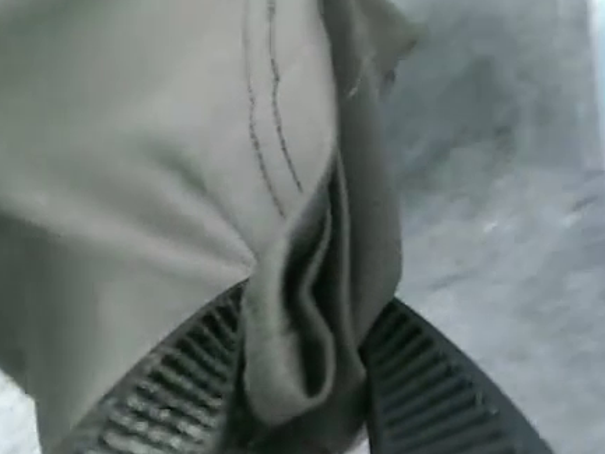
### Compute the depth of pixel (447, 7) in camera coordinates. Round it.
23 centimetres

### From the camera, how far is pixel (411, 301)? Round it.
25 centimetres

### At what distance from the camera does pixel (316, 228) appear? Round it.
12 centimetres

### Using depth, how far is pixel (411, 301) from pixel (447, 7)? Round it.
11 centimetres

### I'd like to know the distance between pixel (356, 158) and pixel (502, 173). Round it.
12 centimetres

